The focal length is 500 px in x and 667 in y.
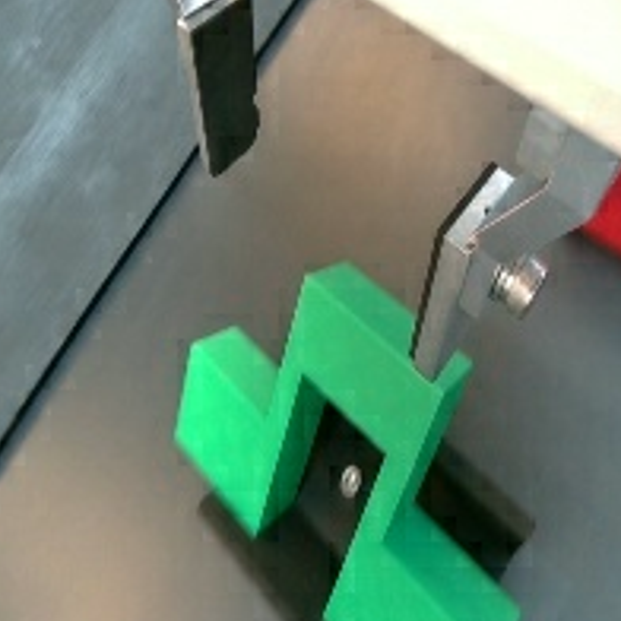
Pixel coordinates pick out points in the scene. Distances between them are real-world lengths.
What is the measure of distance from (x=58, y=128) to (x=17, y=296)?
3.35 inches

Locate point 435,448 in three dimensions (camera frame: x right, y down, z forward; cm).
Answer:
(4.9, 4.1, 19.4)

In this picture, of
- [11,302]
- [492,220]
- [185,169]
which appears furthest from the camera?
[185,169]

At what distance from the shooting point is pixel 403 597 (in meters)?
0.18

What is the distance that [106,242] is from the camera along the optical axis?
1.070ft

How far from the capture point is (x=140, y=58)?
32.9cm

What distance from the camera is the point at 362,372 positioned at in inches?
7.08

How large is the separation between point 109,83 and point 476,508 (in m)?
0.29

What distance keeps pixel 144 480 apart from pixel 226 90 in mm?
197

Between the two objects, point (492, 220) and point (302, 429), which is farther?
point (302, 429)

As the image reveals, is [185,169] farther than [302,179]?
Yes

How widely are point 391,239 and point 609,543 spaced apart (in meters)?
0.16

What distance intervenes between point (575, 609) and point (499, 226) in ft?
0.58

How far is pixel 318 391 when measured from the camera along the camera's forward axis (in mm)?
219

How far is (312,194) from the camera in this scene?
31.6 centimetres

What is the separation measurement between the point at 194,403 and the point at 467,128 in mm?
200

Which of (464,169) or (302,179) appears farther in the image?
(302,179)

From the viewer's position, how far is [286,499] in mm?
241

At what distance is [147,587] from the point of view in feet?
0.87

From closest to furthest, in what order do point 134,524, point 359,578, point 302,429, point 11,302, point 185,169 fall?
point 359,578 → point 302,429 → point 134,524 → point 11,302 → point 185,169

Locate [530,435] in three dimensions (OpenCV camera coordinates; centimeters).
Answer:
(10.7, 4.6, 24.1)

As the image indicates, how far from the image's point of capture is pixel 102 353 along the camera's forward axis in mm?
319

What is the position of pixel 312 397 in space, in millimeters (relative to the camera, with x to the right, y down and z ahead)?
(1, 29, 216)
